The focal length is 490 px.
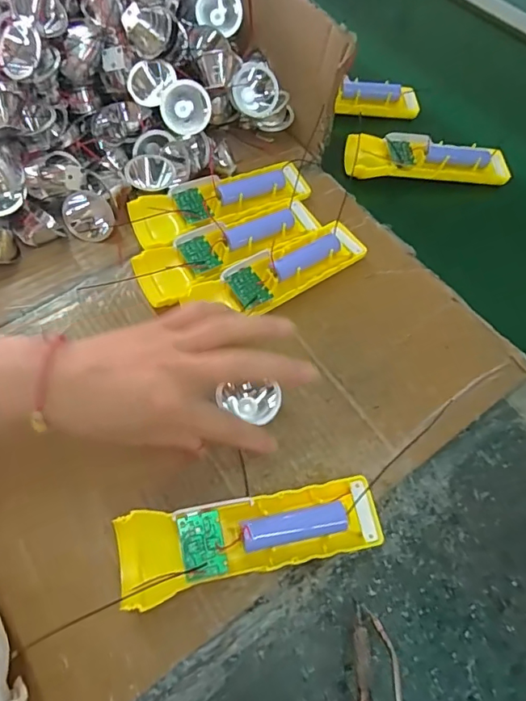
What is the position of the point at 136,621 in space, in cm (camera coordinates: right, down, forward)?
(-7.4, 15.8, 29.8)

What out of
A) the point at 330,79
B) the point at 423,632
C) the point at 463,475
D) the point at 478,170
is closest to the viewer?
the point at 423,632

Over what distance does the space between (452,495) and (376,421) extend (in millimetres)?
67

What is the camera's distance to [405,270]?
0.413m

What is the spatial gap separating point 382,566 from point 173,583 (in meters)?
0.132

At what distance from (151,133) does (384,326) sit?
258 mm

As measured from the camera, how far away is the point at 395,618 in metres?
0.313

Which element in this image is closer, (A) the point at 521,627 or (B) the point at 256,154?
(A) the point at 521,627

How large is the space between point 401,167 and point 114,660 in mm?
443

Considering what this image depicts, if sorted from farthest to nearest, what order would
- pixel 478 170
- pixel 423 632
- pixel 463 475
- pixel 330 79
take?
1. pixel 478 170
2. pixel 330 79
3. pixel 463 475
4. pixel 423 632

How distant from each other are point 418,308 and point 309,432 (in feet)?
0.453

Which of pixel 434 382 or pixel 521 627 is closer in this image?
pixel 521 627

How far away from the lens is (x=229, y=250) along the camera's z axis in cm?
38.9

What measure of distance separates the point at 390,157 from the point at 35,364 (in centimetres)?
37.0

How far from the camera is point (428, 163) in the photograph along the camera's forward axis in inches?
17.88

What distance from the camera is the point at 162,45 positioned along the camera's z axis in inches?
15.37

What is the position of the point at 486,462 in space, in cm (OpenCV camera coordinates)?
(15.5, 7.7, 35.4)

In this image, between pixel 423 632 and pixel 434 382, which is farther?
pixel 434 382

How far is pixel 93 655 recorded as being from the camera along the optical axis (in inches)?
11.35

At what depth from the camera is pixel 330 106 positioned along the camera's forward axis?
0.414 meters

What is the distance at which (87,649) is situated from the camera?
28.9 centimetres

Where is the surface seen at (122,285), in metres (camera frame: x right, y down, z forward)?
(-0.115, -0.054, 0.394)

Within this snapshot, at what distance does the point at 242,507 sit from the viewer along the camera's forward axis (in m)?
0.316
